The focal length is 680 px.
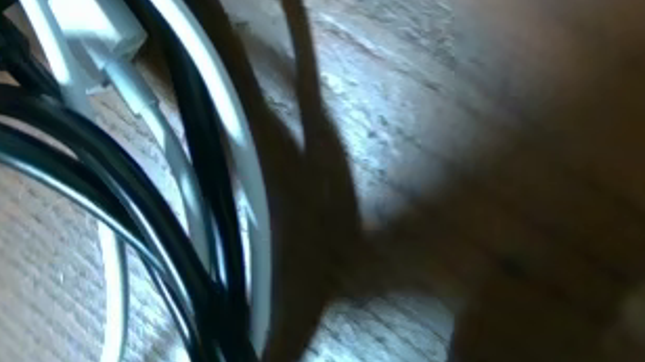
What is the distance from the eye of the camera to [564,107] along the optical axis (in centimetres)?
8.4

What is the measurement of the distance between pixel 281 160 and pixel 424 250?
24mm

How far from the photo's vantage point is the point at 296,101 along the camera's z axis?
95mm

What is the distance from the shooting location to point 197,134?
0.309 feet

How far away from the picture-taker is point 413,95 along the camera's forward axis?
8.9cm

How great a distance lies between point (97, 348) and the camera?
0.123m

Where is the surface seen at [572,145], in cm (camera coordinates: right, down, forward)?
(3.0, -0.4, 8.4)

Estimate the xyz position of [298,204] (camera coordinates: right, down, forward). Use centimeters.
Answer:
(-0.4, 0.3, 10.0)

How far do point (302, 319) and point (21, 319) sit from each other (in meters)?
0.060

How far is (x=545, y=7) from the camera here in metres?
0.081

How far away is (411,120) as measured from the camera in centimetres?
9.0

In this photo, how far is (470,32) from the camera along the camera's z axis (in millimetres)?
85

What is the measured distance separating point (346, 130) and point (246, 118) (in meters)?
0.014

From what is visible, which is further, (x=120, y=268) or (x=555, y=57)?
(x=120, y=268)

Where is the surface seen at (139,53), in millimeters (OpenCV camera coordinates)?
(-27, -19, 100)

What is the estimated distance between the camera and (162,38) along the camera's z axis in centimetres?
9.3

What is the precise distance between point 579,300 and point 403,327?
24 millimetres

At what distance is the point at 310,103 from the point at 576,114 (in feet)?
0.111

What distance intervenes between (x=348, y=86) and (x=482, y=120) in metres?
0.018
